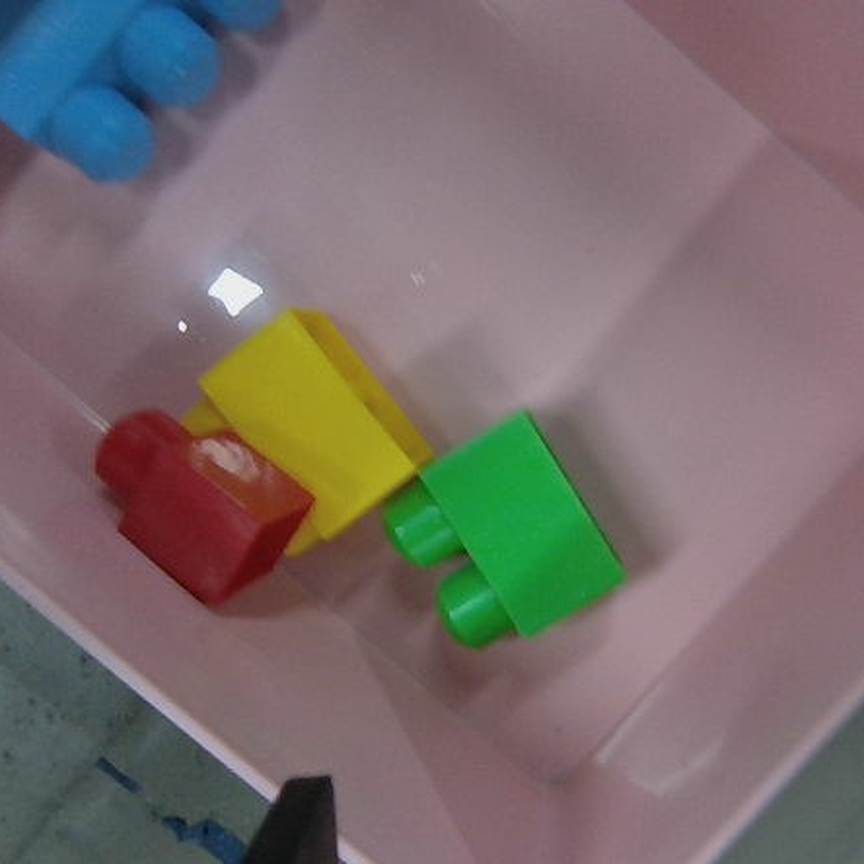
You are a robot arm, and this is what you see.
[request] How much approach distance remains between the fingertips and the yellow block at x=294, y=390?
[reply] 5.0 in
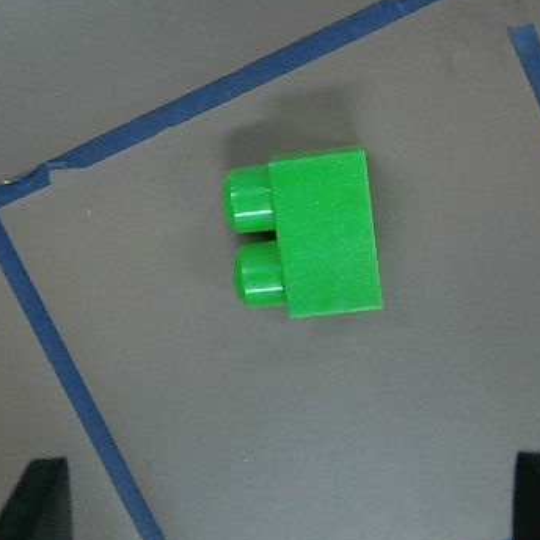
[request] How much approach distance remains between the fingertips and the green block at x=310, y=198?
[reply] 4.9 in
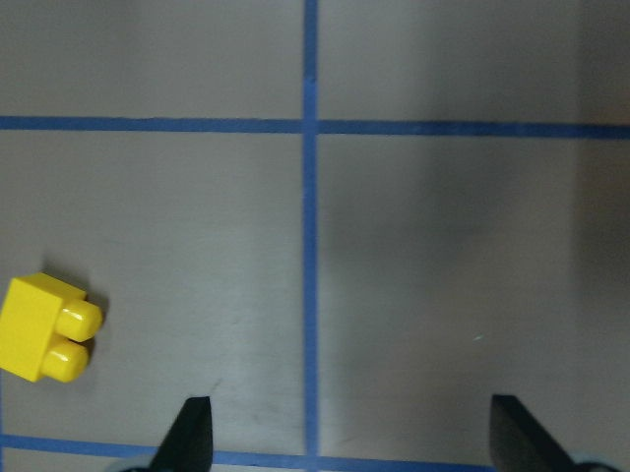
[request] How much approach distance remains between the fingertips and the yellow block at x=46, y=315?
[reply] 6.2 in
